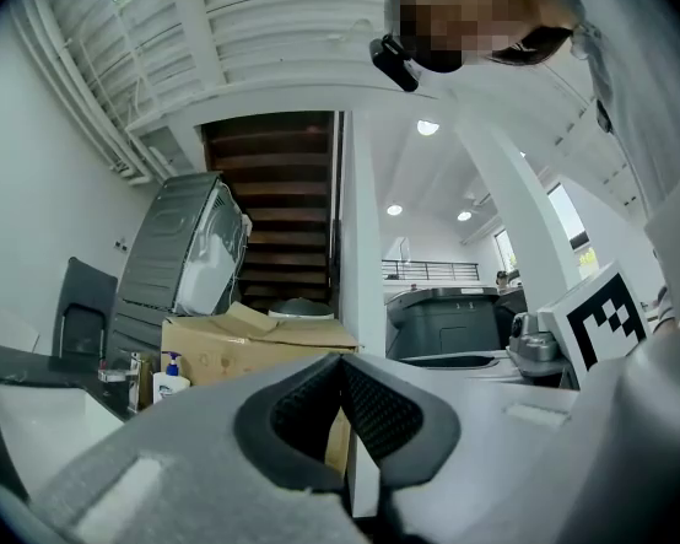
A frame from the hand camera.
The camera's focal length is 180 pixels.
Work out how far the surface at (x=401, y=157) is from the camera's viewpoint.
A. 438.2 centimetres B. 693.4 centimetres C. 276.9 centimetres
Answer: A
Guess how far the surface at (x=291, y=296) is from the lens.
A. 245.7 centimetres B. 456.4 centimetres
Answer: A
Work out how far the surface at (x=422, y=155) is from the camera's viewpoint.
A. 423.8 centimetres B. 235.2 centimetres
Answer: A
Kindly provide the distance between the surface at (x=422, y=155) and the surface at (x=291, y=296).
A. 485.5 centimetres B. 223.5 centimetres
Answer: A
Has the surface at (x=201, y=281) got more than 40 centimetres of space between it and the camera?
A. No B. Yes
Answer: B
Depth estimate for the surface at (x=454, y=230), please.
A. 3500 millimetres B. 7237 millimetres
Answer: B
